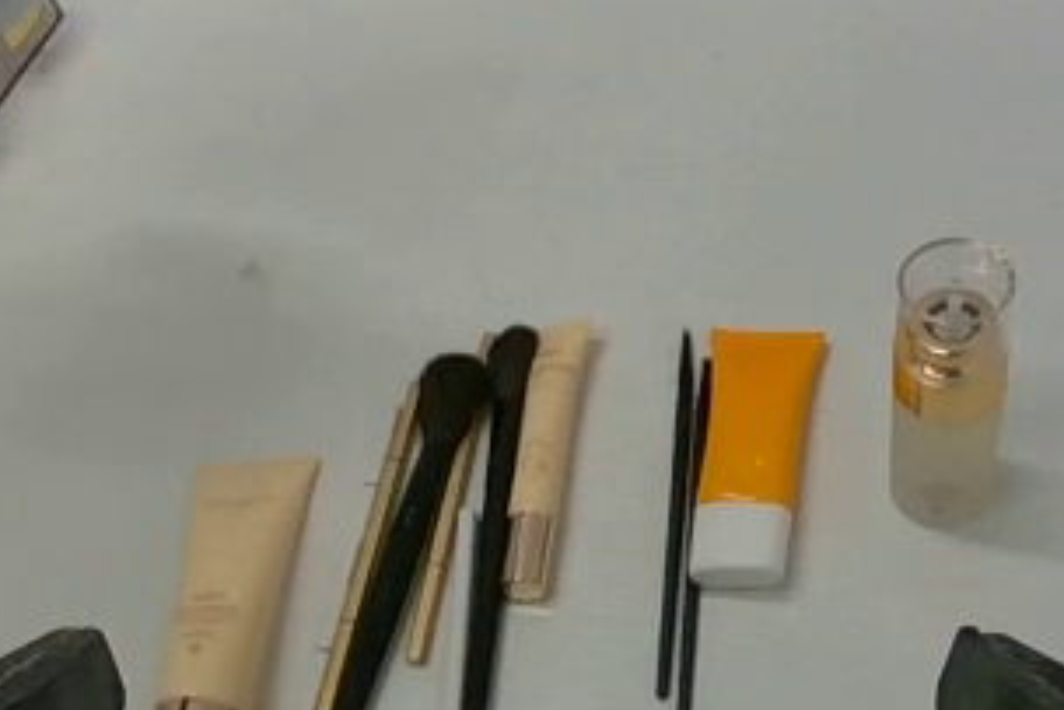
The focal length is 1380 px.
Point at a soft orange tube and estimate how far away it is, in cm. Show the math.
Pixel: (761, 368)
Edge pixels: (704, 454), (798, 463)
Apparent size = sqrt((798 - 704)**2 + (463 - 454)**2) = 94 px
True size ~ 3.4 cm
Depth = focal length * true size / apparent size = 1380 * 3.4 / 94 = 49.9 cm
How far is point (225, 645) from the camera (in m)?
0.494
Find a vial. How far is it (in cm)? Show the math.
Pixel: (957, 281)
Edge pixels: (895, 380), (1007, 386)
Apparent size = sqrt((1007 - 895)**2 + (386 - 380)**2) = 112 px
True size ~ 3.5 cm
Depth = focal length * true size / apparent size = 1380 * 3.5 / 112 = 43.1 cm
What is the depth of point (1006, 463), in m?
0.503
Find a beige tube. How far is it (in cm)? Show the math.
Pixel: (246, 515)
Edge pixels: (175, 606), (270, 630)
Apparent size = sqrt((270 - 175)**2 + (630 - 606)**2) = 98 px
True size ~ 3.6 cm
Depth = focal length * true size / apparent size = 1380 * 3.6 / 98 = 50.7 cm
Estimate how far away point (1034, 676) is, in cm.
12.1
